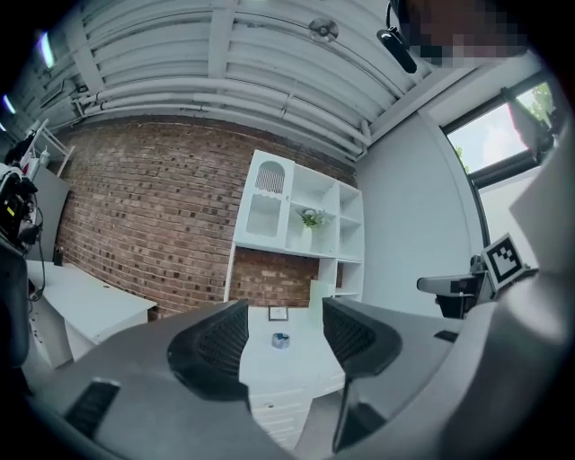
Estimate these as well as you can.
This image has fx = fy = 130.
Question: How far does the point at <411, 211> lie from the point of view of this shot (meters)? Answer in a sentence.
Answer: From the viewpoint of this photo, the point at <411, 211> is 0.968 meters away.

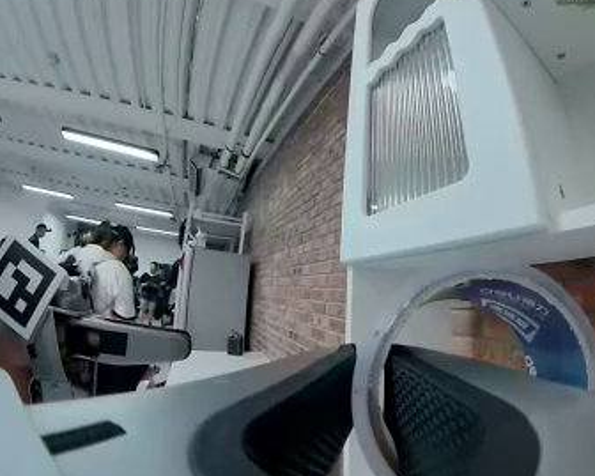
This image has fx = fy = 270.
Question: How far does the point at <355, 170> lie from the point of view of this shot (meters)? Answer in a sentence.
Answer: From the viewpoint of this photo, the point at <355, 170> is 0.409 meters away.

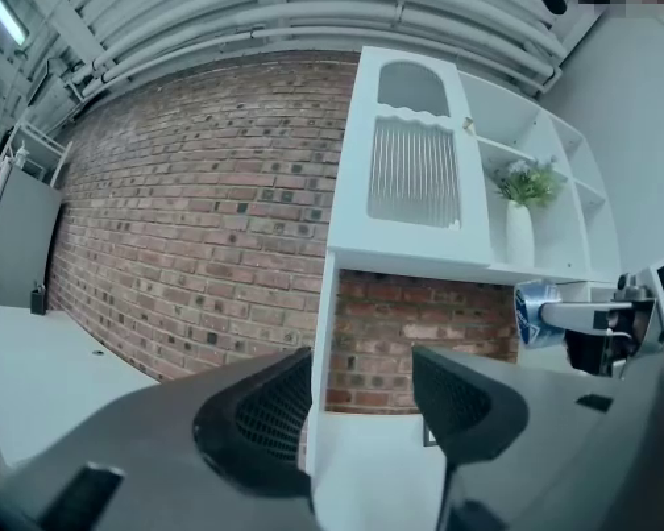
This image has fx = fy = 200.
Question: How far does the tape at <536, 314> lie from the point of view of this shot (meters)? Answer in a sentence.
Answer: From the viewpoint of this photo, the tape at <536, 314> is 0.163 meters away.

